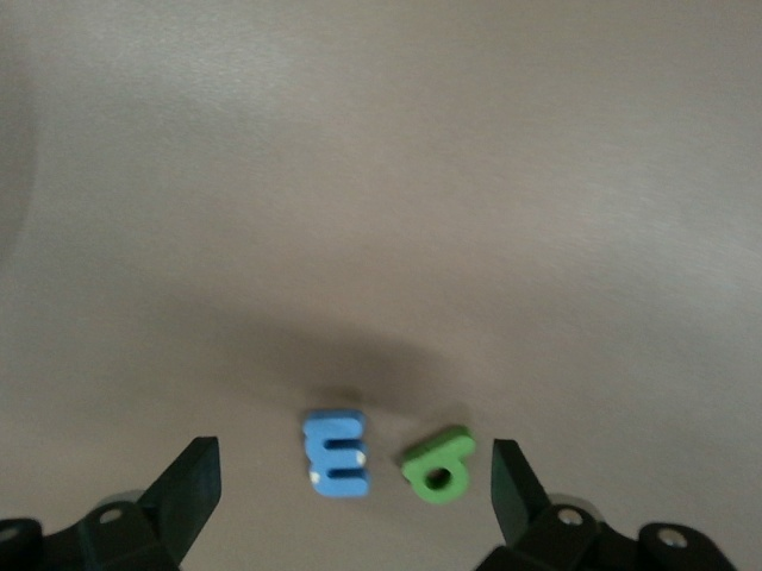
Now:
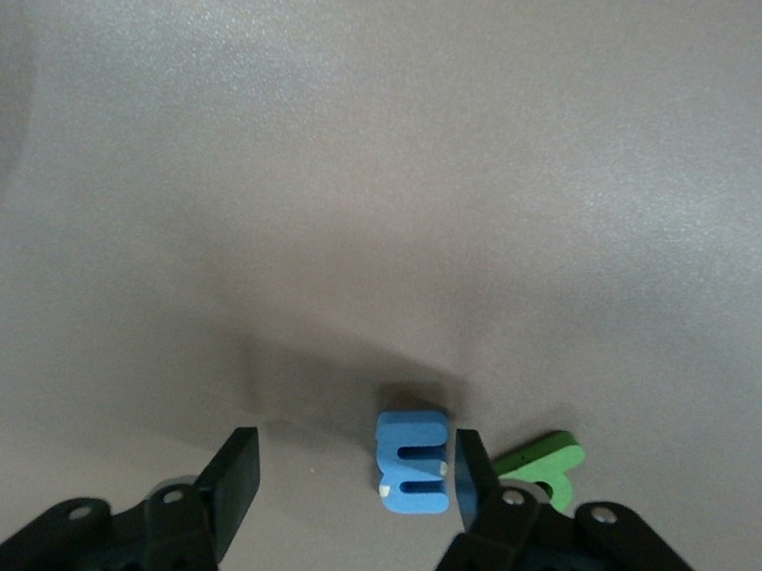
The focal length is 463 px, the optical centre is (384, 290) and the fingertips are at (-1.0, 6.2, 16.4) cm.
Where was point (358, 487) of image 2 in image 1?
[292, 473]
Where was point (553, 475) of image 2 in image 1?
[450, 461]
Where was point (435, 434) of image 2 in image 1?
[353, 429]
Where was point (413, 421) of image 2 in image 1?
[335, 417]
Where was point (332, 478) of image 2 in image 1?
[271, 466]
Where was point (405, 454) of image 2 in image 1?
[329, 445]
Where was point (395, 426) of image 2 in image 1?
[320, 422]
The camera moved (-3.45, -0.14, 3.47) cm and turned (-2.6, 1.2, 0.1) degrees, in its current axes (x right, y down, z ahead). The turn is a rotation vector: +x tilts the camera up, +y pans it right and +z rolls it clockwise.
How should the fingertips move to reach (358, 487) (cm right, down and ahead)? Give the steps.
Same point in image 1: (292, 473)
Lens distortion: small
Corrected for the turn = (292, 473) rotated by (2.6, -1.2, -0.1) degrees = (284, 450)
Shift in x = 284 - 358 = -74 px
Pixels from centre = 284 - 384 = -100 px
Depth = (focal length * move right - pixels from centre * move ahead) / shift = (463 * (-3.45) - (-100) * 3.47) / (-74) = (-1597.35 - (-347)) / (-74) = -1250.35 / (-74) = 16.9 cm
Right of the camera = (x - centre x) * depth / focal length = (358 - 384) * 16.9 / 463 = -0.9 cm
Down from the camera = (y - centre y) * depth / focal length = (487 - 290) * 16.9 / 463 = 7.2 cm
From the fingertips = (right, down, depth) - fingertips = (-0.9, 7.2, 16.9) - (-1.0, 6.2, 16.4) = (0.1, 1.0, 0.5) cm
Would the fingertips close on that exact spot? maybe
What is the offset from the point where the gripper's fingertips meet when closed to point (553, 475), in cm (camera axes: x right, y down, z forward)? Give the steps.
Same point in image 1: (450, 461)
Lens distortion: small
Corrected for the turn = (450, 461) rotated by (2.6, -1.2, -0.1) degrees = (439, 437)
Shift in x = 439 - 553 = -114 px
Pixels from centre = 439 - 384 = 55 px
Depth = (focal length * move right - pixels from centre * move ahead) / shift = (463 * (-3.45) - 55 * 3.47) / (-114) = (-1597.35 - 190.85) / (-114) = -1788.2 / (-114) = 15.7 cm
Right of the camera = (x - centre x) * depth / focal length = (553 - 384) * 15.7 / 463 = 5.7 cm
Down from the camera = (y - centre y) * depth / focal length = (475 - 290) * 15.7 / 463 = 6.3 cm
From the fingertips = (right, down, depth) - fingertips = (5.7, 6.3, 15.7) - (-1.0, 6.2, 16.4) = (6.7, 0.1, -0.7) cm
Would the fingertips close on that exact spot? no
